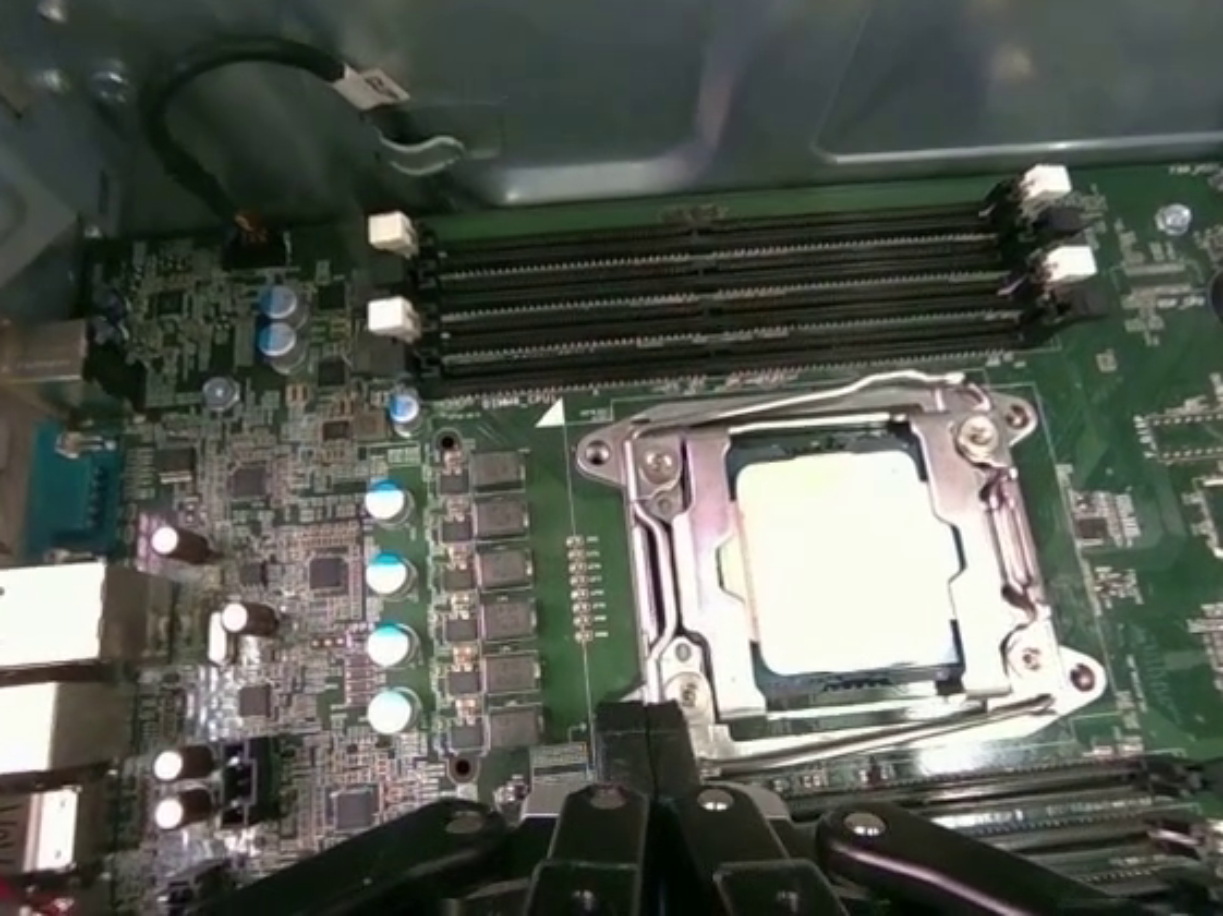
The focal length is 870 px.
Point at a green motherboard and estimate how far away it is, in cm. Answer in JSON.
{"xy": [291, 502], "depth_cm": 18.4}
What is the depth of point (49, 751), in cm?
14.3
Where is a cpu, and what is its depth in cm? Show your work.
Position in the image: (851, 552)
Endpoints: (721, 573), (958, 551)
Span in the image = sqrt((958 - 721)^2 + (573 - 551)^2) = 238 px
Actual span: about 4.9 cm
Distance from the camera = focal length * actual span / span in the image = 870 * 4.9 / 238 = 17.9 cm
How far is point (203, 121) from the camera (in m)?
0.17
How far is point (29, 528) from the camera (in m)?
0.17
